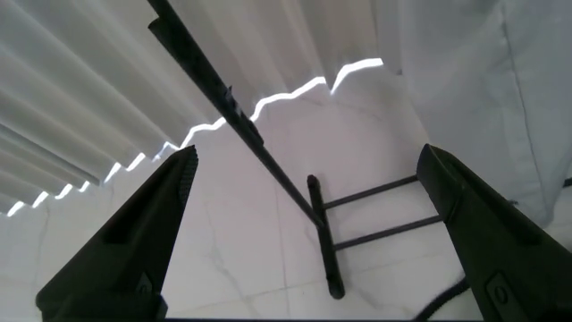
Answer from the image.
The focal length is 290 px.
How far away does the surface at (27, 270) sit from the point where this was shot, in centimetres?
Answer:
139.8 cm.
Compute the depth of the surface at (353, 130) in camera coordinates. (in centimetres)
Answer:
109.1 cm.
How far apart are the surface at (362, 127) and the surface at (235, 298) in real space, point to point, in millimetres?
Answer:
740 mm.
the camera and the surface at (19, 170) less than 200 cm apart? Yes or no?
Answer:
Yes.
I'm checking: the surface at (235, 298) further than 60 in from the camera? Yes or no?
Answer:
No.
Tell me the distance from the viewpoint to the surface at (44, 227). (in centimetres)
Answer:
152.5 cm.
